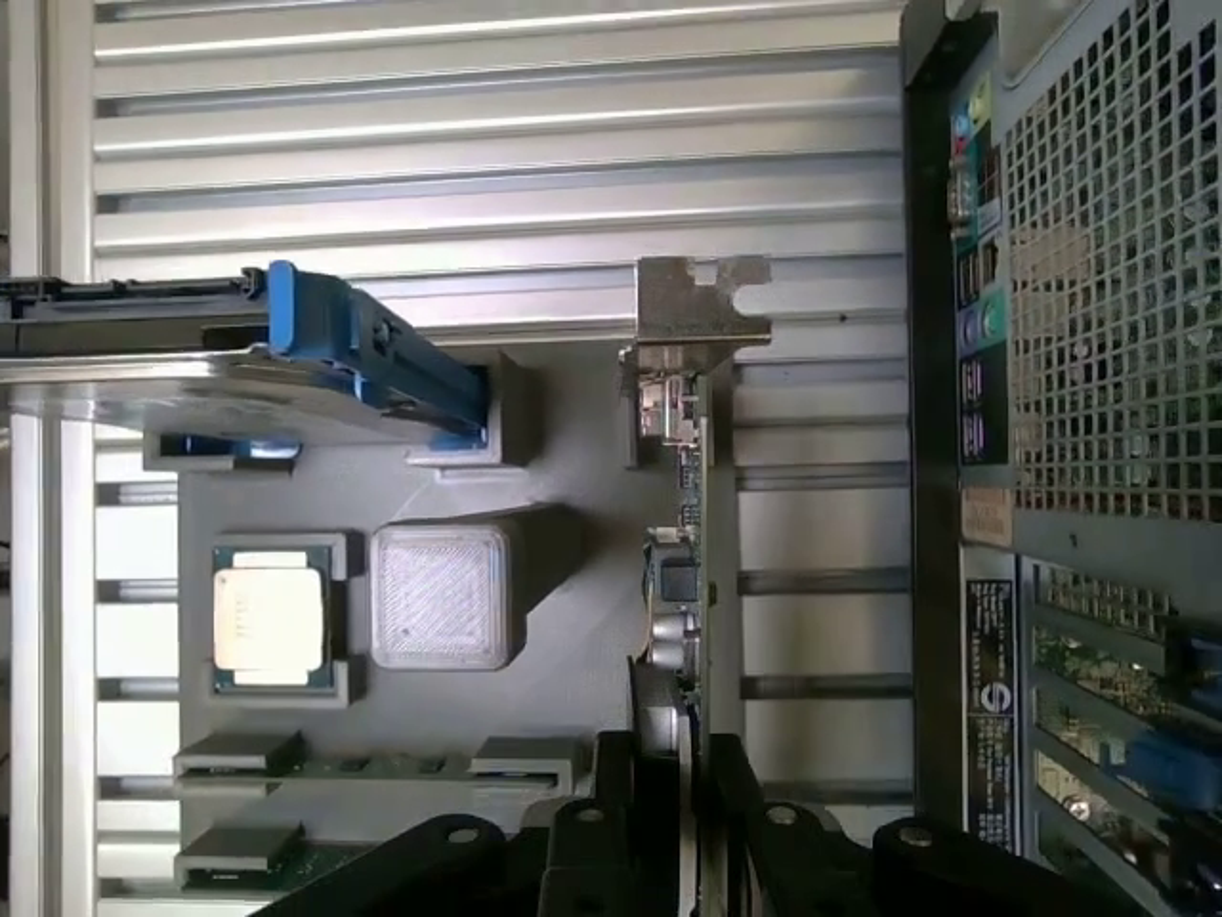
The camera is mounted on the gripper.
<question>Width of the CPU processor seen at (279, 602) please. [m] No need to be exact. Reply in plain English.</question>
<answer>Roughly 0.05 meters.</answer>
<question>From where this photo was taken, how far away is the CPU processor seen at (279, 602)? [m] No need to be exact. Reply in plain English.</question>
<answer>It's 0.28 meters away.</answer>
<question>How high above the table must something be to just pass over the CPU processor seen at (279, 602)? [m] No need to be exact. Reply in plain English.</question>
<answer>It reaches 0.02 meters.</answer>
